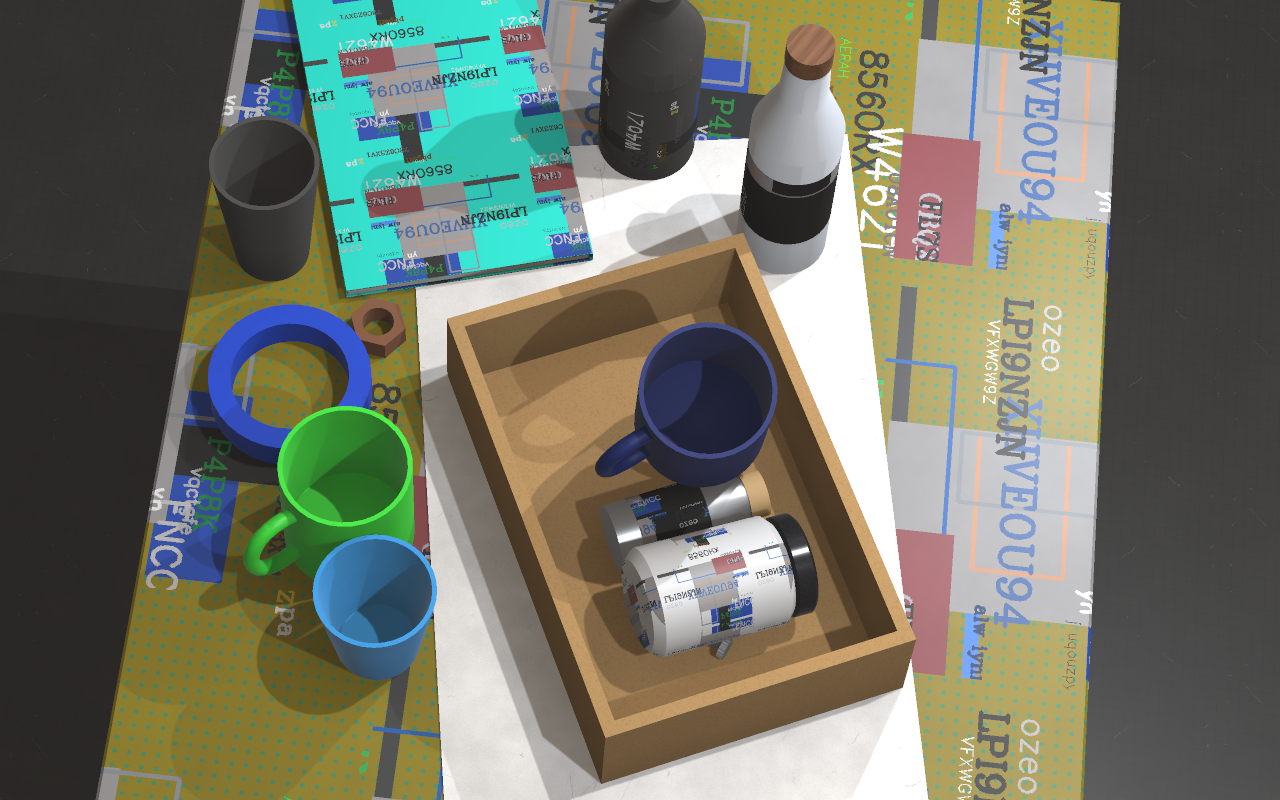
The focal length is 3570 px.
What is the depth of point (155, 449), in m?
3.00
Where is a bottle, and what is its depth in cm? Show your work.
Pixel: (793, 158)
Endpoints: (748, 141), (840, 157)
Apparent size = √((840 - 748)² + (157 - 141)²) = 93 px
Real size ≈ 5.9 cm
Depth = focal length · real size / apparent size = 3570 · 5.9 / 93 = 226.5 cm
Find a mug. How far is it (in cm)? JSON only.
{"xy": [699, 407], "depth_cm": 224.4}
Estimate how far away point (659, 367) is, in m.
2.22
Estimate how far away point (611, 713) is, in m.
2.13
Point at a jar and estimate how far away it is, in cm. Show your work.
Pixel: (719, 583)
Endpoints: (627, 607), (813, 558)
Apparent size = √((813 - 627)² + (607 - 558)²) = 192 px
Real size ≈ 11.8 cm
Depth = focal length · real size / apparent size = 3570 · 11.8 / 192 = 219.4 cm
